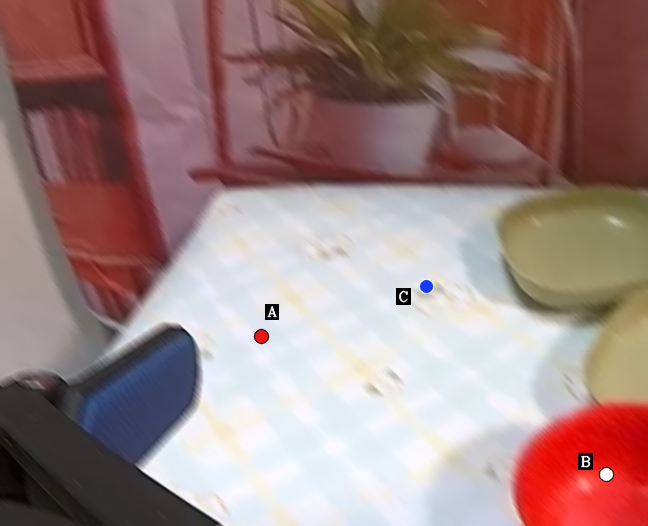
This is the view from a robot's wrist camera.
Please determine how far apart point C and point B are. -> 243 mm
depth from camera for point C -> 608 mm
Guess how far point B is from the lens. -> 403 mm
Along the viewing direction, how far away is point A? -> 589 mm
